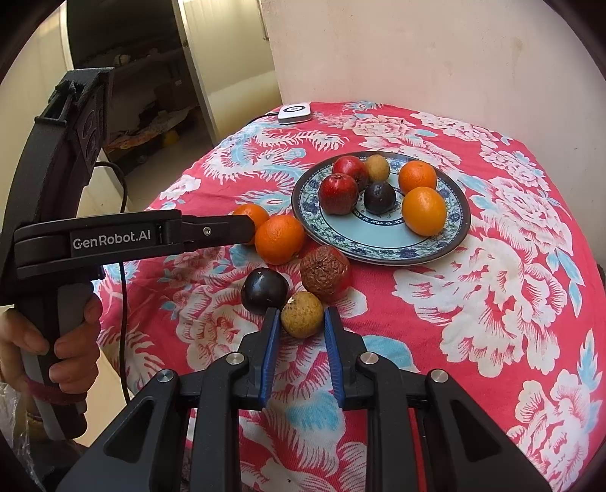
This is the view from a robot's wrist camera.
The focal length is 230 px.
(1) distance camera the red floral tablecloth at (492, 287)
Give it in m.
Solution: 0.120
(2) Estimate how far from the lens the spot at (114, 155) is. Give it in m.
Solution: 1.825
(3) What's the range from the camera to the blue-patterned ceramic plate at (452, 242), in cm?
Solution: 13.5
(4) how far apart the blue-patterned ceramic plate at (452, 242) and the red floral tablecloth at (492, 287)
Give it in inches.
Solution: 1.7
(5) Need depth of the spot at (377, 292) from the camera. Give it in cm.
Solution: 13.6
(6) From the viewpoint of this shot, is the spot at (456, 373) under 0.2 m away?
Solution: Yes
